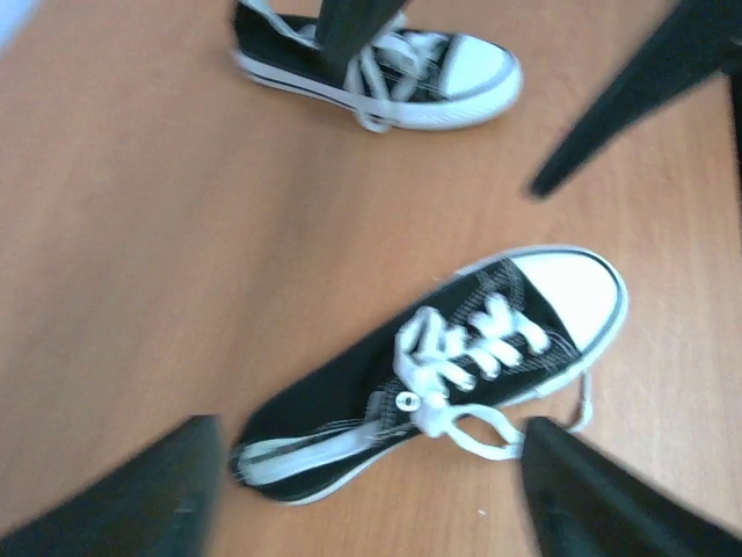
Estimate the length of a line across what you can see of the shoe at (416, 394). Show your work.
True size ≈ 24.0 cm
Opposite edges: (234, 475), (627, 302)
Apparent size = √((627 - 234)² + (475 - 302)²) = 429 px
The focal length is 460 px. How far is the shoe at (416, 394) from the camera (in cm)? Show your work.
Depth = focal length × true size / apparent size = 460 × 24.0 / 429 = 25.7 cm
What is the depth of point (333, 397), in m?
0.26
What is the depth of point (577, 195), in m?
0.35
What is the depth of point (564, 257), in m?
0.28
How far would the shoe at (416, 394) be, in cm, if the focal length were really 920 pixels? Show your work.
Depth = focal length × true size / apparent size = 920 × 24.0 / 429 = 51.5 cm
